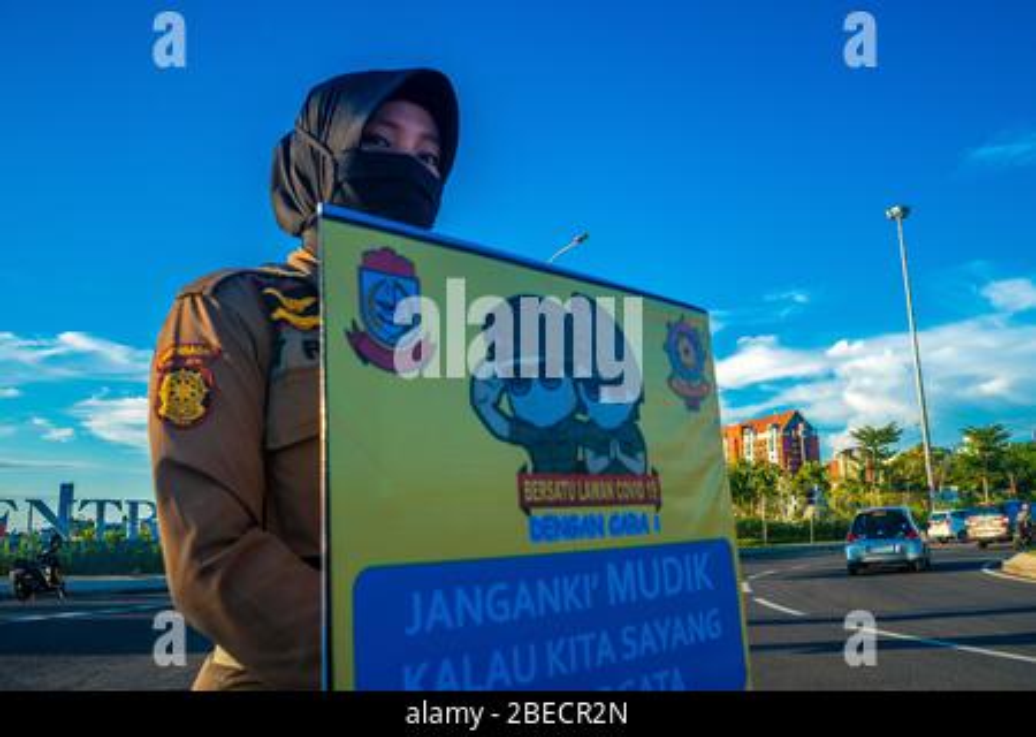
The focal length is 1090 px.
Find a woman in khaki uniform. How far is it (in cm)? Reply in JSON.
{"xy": [275, 383], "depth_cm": 144.5}
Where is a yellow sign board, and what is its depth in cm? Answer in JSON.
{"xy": [519, 475], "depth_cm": 150.9}
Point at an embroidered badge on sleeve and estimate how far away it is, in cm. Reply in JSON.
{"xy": [185, 383], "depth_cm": 137.2}
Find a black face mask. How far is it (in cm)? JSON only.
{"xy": [387, 187], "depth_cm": 172.9}
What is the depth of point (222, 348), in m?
1.402
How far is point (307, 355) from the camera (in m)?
1.467
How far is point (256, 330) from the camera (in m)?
1.451
